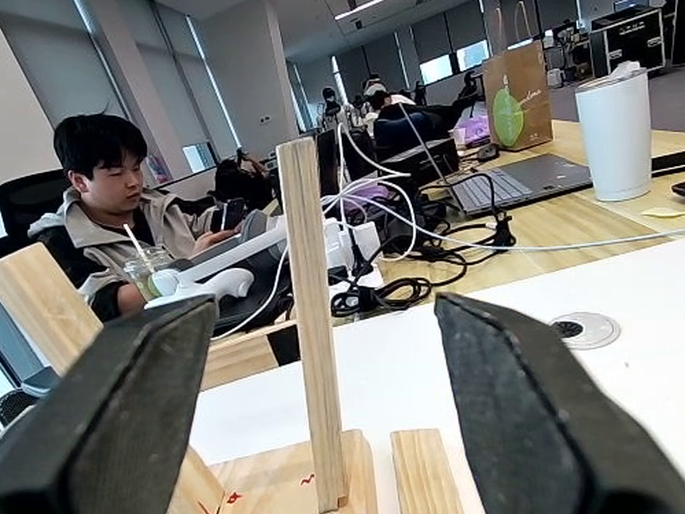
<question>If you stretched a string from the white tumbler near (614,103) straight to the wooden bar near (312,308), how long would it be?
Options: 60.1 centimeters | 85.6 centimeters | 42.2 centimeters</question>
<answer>60.1 centimeters</answer>
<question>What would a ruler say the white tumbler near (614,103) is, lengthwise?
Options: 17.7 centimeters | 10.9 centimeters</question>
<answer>17.7 centimeters</answer>
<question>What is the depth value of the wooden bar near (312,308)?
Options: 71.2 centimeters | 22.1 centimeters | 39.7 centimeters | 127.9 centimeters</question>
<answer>22.1 centimeters</answer>
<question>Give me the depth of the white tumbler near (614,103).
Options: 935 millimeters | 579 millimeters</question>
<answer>579 millimeters</answer>
